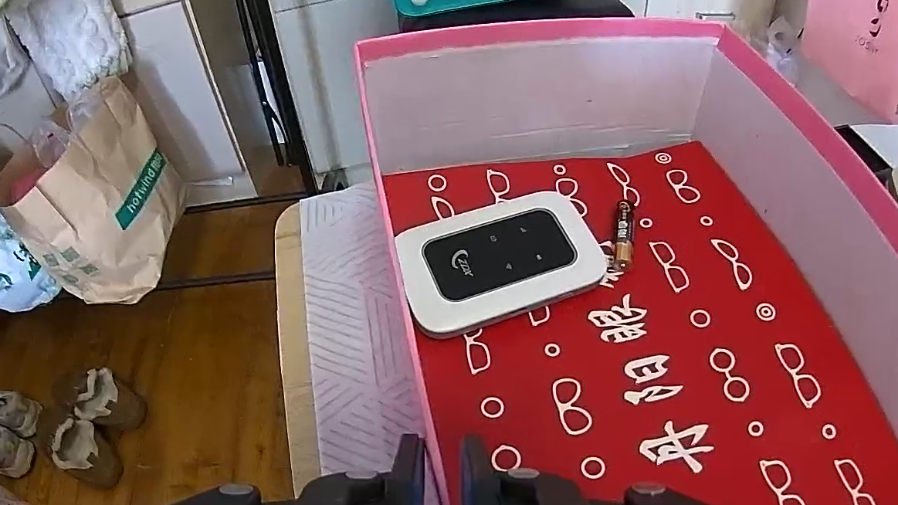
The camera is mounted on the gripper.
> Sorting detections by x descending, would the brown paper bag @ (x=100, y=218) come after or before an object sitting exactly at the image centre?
After
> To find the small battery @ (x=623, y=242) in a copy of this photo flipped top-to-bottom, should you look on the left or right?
Right
